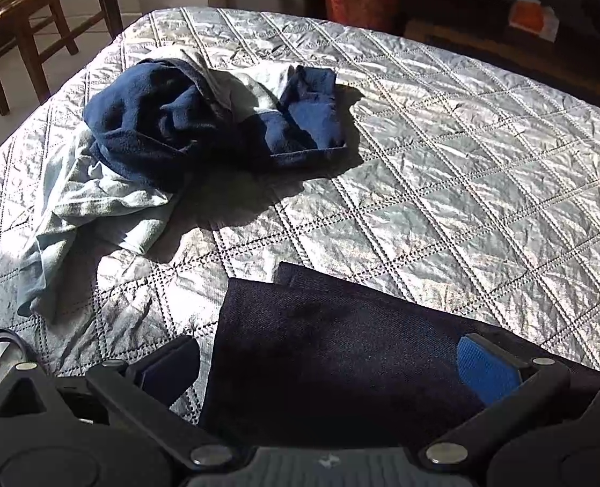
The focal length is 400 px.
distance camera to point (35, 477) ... 4.7cm
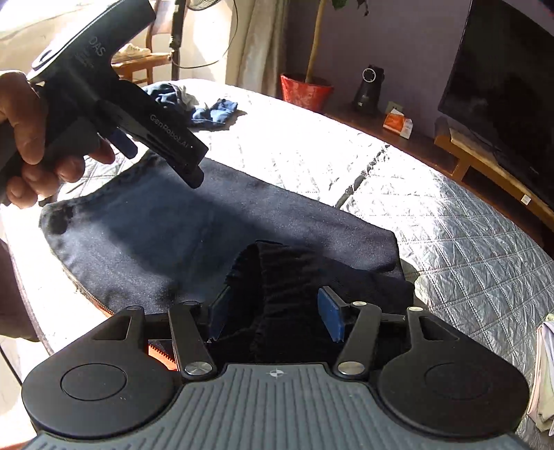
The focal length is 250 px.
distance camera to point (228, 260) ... 25.5cm
